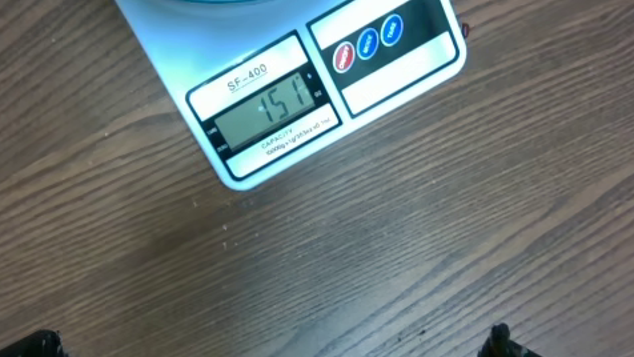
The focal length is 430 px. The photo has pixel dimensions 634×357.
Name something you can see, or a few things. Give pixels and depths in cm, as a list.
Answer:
- scale (315, 83): 23.7 cm

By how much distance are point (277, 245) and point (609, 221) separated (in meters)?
0.209

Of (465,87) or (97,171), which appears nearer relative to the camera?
(97,171)

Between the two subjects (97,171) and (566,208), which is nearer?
(97,171)

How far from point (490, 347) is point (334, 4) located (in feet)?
0.615

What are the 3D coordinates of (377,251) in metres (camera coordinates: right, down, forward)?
(0.037, 0.045, 0.271)

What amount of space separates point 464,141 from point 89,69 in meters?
0.223

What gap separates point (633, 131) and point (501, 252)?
0.350 ft

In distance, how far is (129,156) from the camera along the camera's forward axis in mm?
247

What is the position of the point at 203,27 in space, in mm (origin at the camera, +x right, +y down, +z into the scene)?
(-59, -78, 222)

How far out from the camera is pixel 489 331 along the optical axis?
28.6 centimetres

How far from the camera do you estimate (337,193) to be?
0.865 ft

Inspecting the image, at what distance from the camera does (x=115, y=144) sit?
24.5cm

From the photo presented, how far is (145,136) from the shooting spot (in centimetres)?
24.7

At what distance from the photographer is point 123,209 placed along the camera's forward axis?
0.818 feet

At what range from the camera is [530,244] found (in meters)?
0.282

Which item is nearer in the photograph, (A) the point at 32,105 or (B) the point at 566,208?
(A) the point at 32,105

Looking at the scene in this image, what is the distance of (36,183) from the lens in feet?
0.793
